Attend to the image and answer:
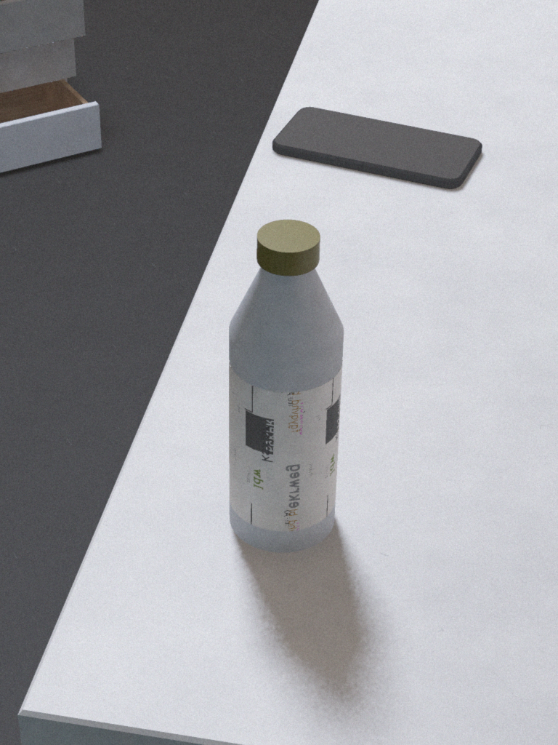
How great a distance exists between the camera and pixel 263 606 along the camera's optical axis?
0.778 m

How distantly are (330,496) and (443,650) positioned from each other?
4.03 inches

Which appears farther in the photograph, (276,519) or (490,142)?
(490,142)

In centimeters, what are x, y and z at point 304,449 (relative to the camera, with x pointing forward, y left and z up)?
(77.1, -1.3, -3.9)

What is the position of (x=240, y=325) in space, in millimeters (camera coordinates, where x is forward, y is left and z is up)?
(747, 19, 23)

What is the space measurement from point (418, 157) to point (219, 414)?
1.087 feet

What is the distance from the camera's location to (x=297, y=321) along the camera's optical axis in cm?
73.3

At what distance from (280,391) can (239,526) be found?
0.100m

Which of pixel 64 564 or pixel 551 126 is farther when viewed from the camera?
pixel 64 564

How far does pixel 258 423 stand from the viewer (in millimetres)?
762

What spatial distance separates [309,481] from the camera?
0.785 metres

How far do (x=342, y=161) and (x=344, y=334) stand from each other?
0.214m

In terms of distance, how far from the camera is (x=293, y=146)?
1.153 metres

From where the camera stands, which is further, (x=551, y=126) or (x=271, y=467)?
(x=551, y=126)

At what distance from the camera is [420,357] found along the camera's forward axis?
953 millimetres

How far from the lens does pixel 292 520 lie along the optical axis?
0.797 m

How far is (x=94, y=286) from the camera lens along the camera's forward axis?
2.146 m
